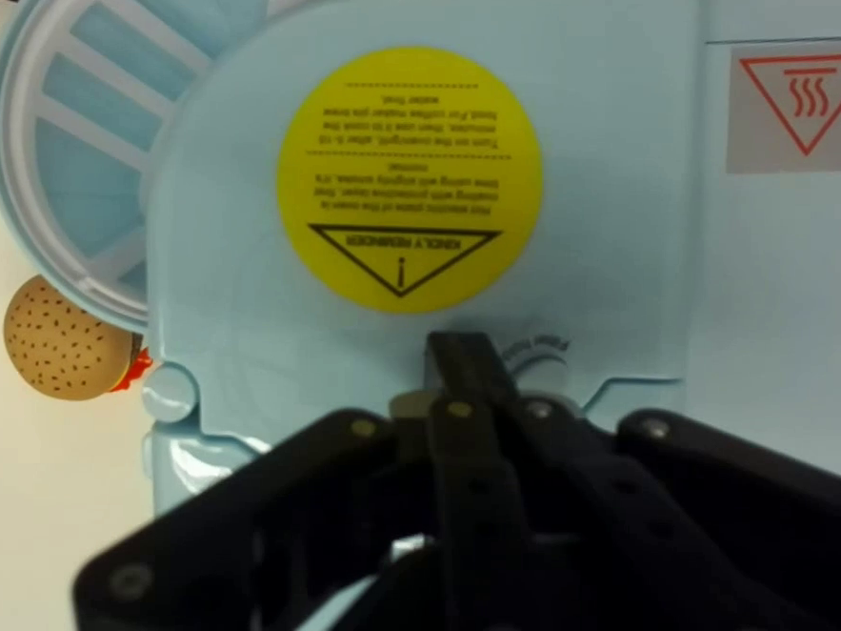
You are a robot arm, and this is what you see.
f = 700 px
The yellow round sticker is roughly 6.5 cm across.
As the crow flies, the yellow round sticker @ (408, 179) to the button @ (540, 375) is 5.9 cm.
